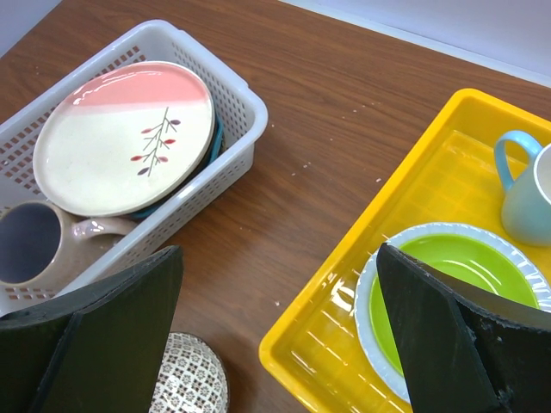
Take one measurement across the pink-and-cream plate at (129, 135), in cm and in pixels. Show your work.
Real size ≈ 20.9 cm
Edges: (44, 193), (205, 86)
Size in pixels = √((205 - 44)² + (193 - 86)²) = 193 px
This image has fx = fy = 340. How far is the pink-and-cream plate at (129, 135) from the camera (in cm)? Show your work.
Depth = focal length · real size / size in pixels = 340 · 20.9 / 193 = 36.8 cm
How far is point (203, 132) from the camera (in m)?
0.363
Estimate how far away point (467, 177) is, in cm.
40.0
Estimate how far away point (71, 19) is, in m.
0.661
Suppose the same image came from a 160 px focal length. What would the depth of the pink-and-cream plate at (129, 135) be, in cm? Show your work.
Depth = focal length · real size / size in pixels = 160 · 20.9 / 193 = 17.3 cm
